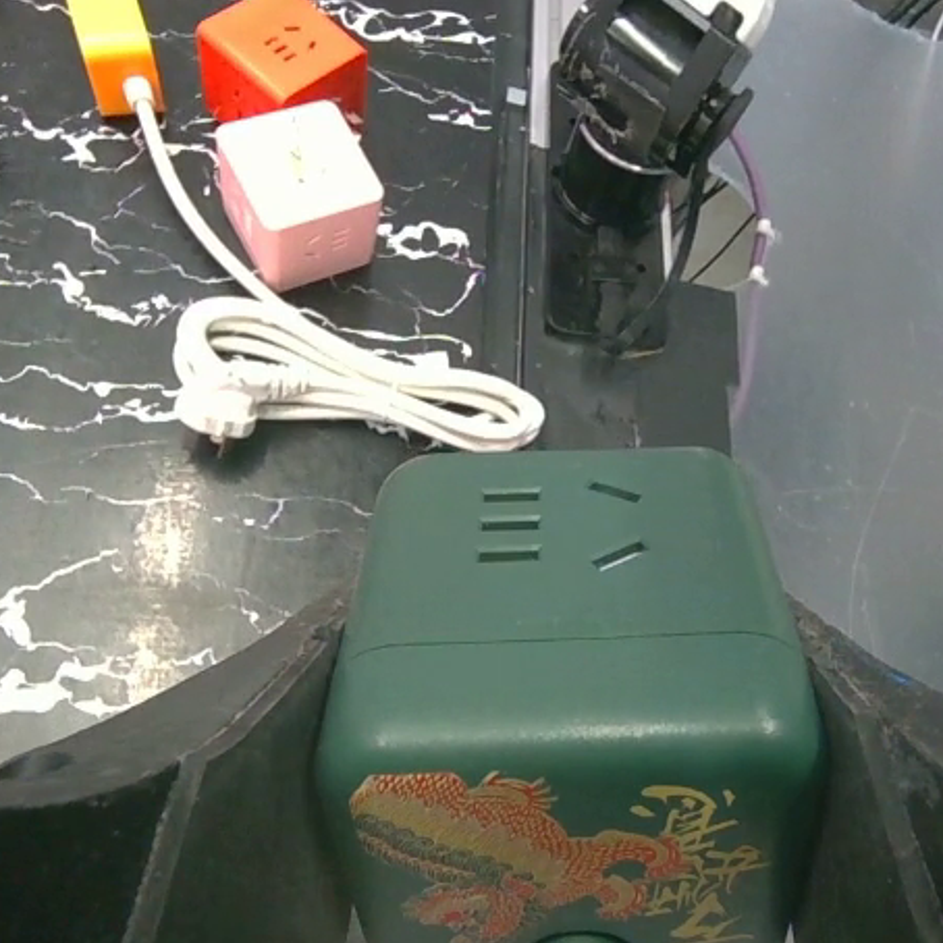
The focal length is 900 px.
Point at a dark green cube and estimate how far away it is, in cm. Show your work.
Position in the image: (572, 750)
Opposite edges: (327, 717), (817, 717)
Size in the image = 817 - 327 = 490 px
Physical size ~ 5.3 cm
Distance = focal length * physical size / size in the image = 900 * 5.3 / 490 = 9.7 cm
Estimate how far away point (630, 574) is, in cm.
11.1
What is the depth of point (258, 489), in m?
0.42
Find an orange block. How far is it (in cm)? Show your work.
Position in the image: (279, 55)
Opposite edges: (199, 53), (365, 58)
Size in the image = sqrt((365 - 199)**2 + (58 - 53)**2) = 166 px
Physical size ~ 8.1 cm
Distance = focal length * physical size / size in the image = 900 * 8.1 / 166 = 43.9 cm
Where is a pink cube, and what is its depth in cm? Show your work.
Position in the image: (298, 173)
Opposite edges: (276, 112), (327, 277)
Size in the image = sqrt((327 - 276)**2 + (277 - 112)**2) = 173 px
Physical size ~ 7.9 cm
Distance = focal length * physical size / size in the image = 900 * 7.9 / 173 = 41.1 cm
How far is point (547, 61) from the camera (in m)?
0.57
